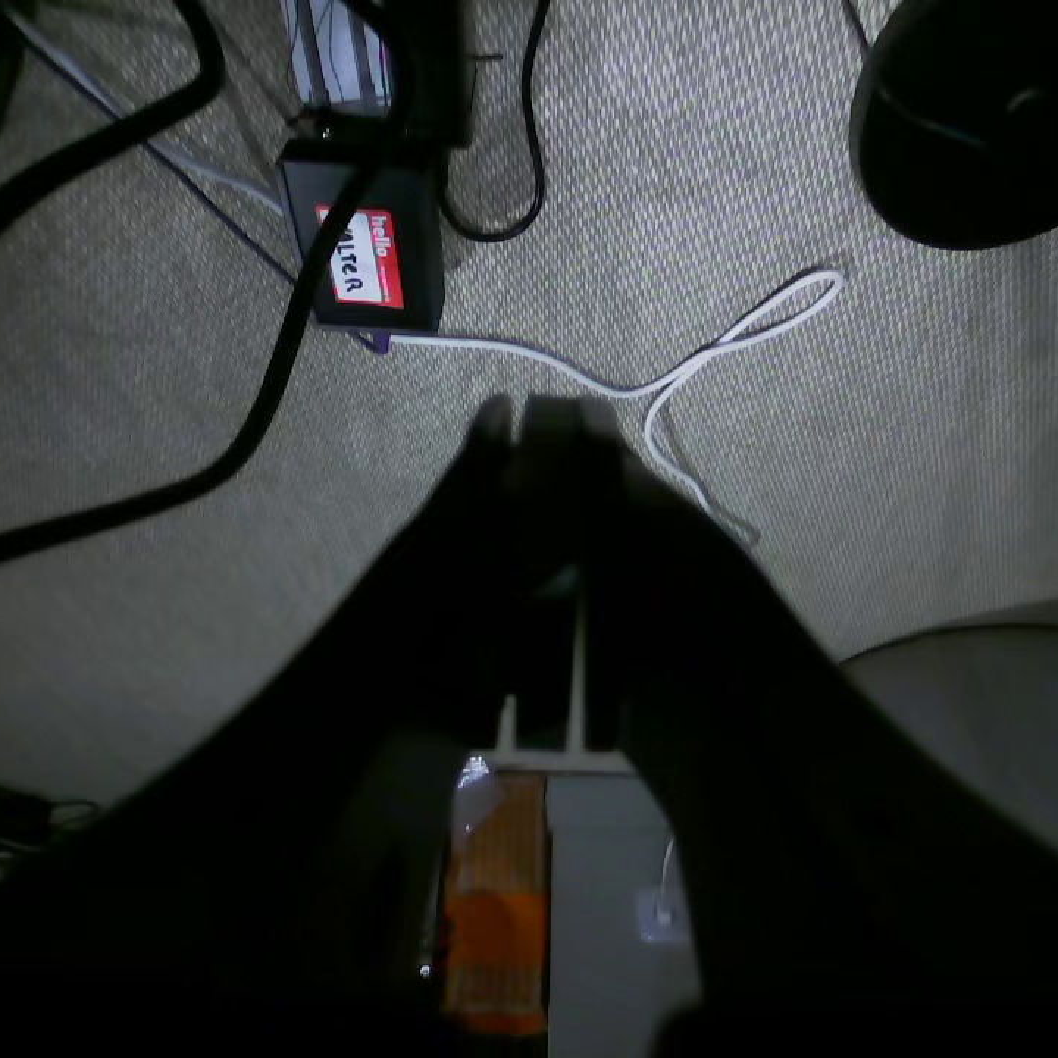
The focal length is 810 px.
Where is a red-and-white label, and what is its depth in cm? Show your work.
Location: (363, 266)
Endpoints: (358, 211), (369, 304)
Span in pixels = √((369 - 358)² + (304 - 211)²) = 94 px
Physical span ≈ 6.6 cm
Distance from the camera = focal length × physical span / span in pixels = 810 × 6.6 / 94 = 56.9 cm
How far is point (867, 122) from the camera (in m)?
0.55
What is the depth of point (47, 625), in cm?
107.5
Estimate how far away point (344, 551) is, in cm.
95.8
